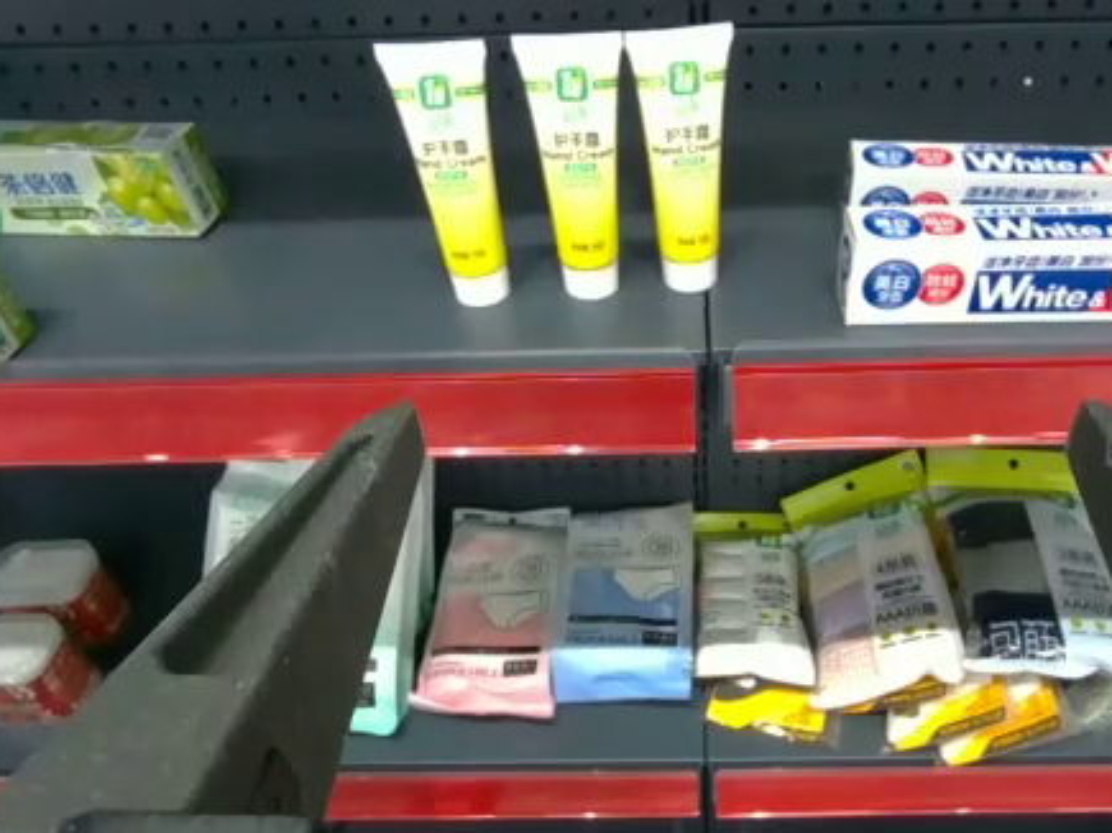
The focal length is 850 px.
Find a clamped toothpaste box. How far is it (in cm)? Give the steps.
Position in the image: (1000, 264)
Edge pixels: (1086, 206), (1088, 319)
Size in pixels = sqrt((1088 - 1086)^2 + (319 - 206)^2) = 113 px
Physical size: about 5.0 cm
Depth = focal length * physical size / size in pixels = 850 * 5.0 / 113 = 37.6 cm
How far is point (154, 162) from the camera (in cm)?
45.0
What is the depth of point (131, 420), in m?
0.39
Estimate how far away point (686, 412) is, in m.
0.39
